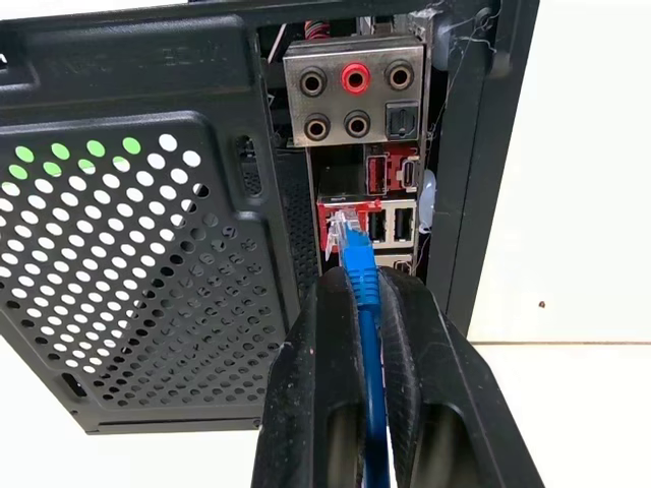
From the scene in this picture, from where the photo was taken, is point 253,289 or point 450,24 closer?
point 450,24

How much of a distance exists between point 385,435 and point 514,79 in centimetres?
9.5

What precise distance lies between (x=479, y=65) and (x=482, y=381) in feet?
0.269

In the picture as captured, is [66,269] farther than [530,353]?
No

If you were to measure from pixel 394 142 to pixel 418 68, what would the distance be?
2.3cm

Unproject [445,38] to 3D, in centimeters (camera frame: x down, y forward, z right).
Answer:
(-5.2, 10.1, 3.2)

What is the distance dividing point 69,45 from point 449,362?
111mm

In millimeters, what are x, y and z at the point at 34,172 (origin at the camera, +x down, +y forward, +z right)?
(-21, 118, -85)

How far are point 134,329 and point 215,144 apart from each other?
3.60 inches

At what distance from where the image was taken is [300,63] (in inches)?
4.10

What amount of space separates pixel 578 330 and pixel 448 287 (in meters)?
0.149

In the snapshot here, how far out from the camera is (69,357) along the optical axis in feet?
0.565

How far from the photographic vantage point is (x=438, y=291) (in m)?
0.154

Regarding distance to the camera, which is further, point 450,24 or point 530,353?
point 530,353

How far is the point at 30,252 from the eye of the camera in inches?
5.37

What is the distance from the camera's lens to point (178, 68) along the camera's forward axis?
4.03 inches

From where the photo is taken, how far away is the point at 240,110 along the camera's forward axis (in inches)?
4.32

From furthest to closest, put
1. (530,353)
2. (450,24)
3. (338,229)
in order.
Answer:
(530,353), (338,229), (450,24)

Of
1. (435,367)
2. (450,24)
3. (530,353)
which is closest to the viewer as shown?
(435,367)

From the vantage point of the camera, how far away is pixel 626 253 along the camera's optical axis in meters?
0.249

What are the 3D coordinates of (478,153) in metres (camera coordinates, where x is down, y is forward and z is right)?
(-0.027, 0.120, 0.047)

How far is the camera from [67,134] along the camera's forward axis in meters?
0.111

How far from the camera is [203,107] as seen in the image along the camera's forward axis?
0.357 feet
